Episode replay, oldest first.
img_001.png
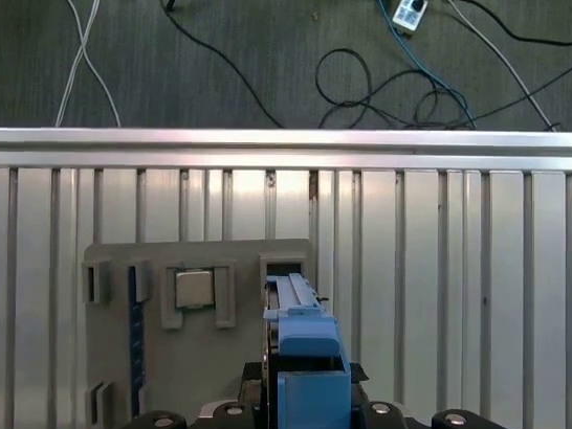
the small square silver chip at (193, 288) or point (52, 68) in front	the small square silver chip at (193, 288)
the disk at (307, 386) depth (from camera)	12 cm
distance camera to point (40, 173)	38 cm
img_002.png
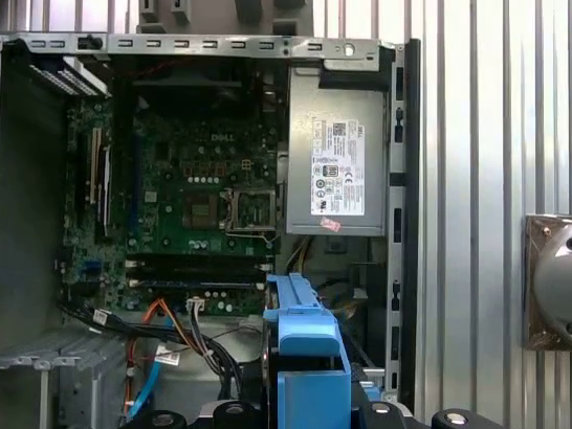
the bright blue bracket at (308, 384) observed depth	12 cm
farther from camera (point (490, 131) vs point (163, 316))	point (490, 131)
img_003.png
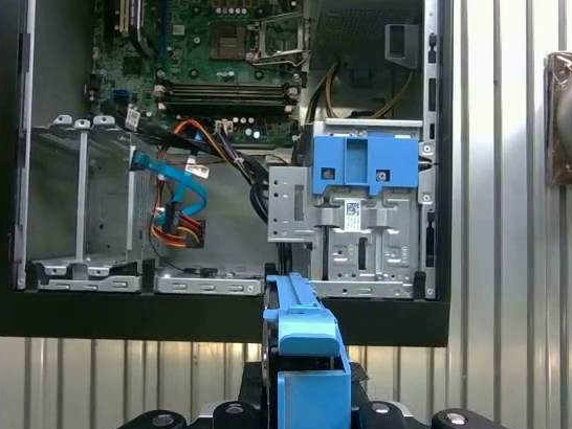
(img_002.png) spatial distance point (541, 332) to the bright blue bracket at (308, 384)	48 cm
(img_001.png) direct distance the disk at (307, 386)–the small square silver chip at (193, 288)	26 cm
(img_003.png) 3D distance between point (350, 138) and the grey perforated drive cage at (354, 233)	7 cm
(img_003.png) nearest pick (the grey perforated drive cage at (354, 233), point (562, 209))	the grey perforated drive cage at (354, 233)
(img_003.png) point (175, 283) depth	32 cm
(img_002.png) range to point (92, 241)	47 cm
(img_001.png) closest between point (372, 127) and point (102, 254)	point (102, 254)
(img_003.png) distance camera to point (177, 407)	48 cm
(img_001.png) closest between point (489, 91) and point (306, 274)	point (306, 274)
